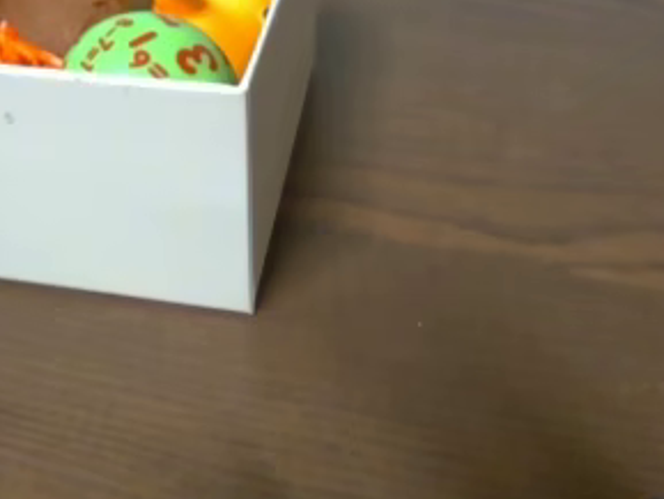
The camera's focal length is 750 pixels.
Need depth of the surface at [295, 281] from the camera. In inches, please. A rough figure will do.
The depth at the surface at [295, 281] is 12 in.

Need depth of the surface at [433, 444] from the camera. In inches, please. A rough figure will do.
The depth at the surface at [433, 444] is 10 in.

Need depth of the surface at [428, 405] from the camera. In inches, please. A rough figure will do.
The depth at the surface at [428, 405] is 10 in.

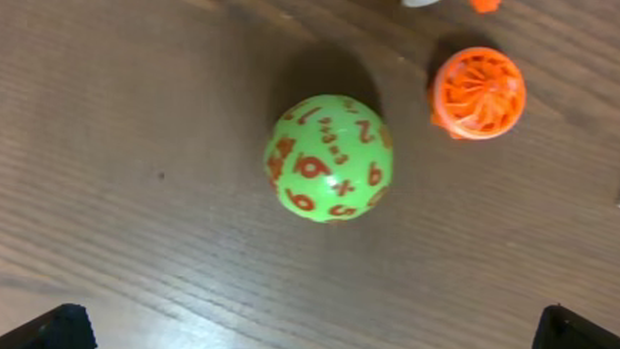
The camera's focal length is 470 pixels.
Need depth of the surface at [222, 43] from the camera. In inches, please. A rough figure will do.
The depth at the surface at [222, 43] is 11 in.

Need depth of the surface at [97, 326] from the camera. In inches, please. A rough figure will do.
The depth at the surface at [97, 326] is 11 in.

Need depth of the surface at [199, 206] from the camera. In inches, please. A rough figure will do.
The depth at the surface at [199, 206] is 11 in.

